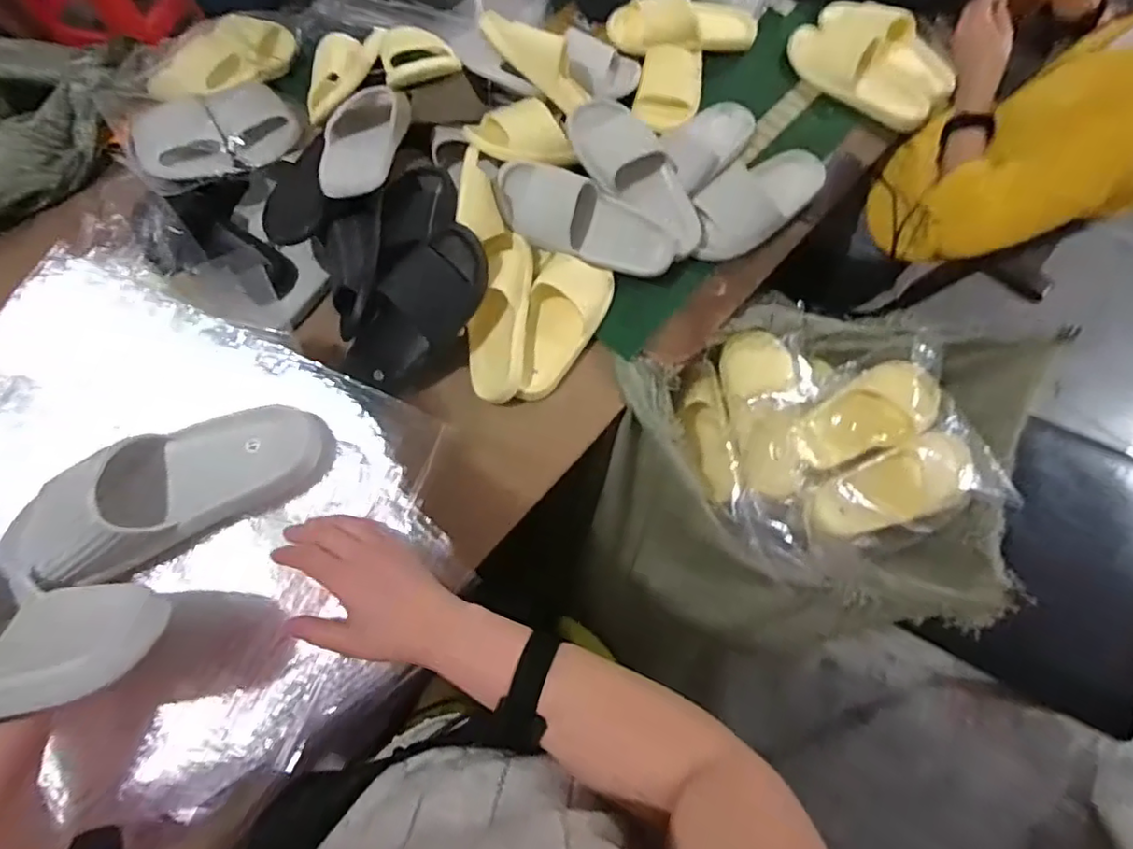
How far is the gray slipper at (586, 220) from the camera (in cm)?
86.0
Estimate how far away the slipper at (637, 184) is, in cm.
89.8
